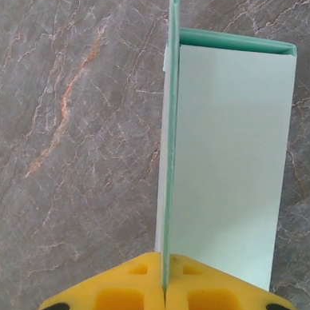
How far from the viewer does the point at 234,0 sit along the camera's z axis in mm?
190

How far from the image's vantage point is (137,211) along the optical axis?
0.838 ft

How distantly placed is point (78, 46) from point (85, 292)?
0.796ft

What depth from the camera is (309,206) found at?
0.18 m

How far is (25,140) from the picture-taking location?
1.088 feet

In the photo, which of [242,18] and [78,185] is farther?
[78,185]

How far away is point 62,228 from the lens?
314 mm

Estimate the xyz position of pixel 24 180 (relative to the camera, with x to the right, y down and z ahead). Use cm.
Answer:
(-14.1, 2.7, 34.2)

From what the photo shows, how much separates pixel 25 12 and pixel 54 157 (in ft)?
0.47

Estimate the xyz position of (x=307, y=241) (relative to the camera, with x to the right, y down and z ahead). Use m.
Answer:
(0.091, 0.052, 0.183)

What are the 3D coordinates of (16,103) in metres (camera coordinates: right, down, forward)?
(-0.146, -0.054, 0.333)

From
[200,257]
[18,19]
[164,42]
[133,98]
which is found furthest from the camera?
[18,19]

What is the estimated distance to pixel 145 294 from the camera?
0.229ft

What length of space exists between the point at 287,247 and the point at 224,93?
0.12m

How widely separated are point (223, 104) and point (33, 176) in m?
0.26

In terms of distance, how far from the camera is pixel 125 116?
0.25 m

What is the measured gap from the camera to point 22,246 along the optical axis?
1.183 ft

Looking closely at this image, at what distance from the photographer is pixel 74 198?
29.8 centimetres

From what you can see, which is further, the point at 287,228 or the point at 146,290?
the point at 287,228

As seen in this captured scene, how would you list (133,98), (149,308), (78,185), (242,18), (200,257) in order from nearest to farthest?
(149,308) → (200,257) → (242,18) → (133,98) → (78,185)

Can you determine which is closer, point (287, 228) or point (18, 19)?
point (287, 228)

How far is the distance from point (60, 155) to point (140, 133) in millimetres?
98
